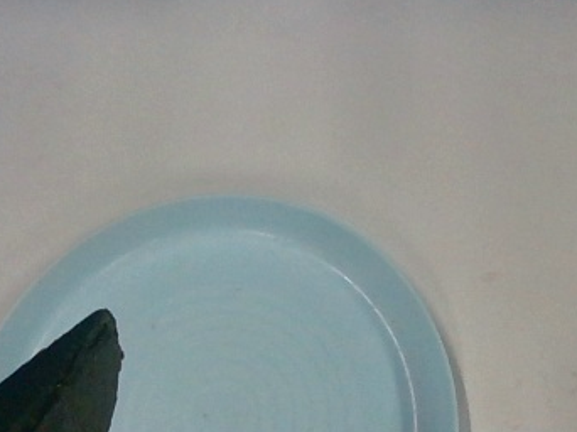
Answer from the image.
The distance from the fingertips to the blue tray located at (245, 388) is 18.6 centimetres.
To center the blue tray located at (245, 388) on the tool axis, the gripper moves 4.7 centimetres to the left and 13.7 centimetres down.
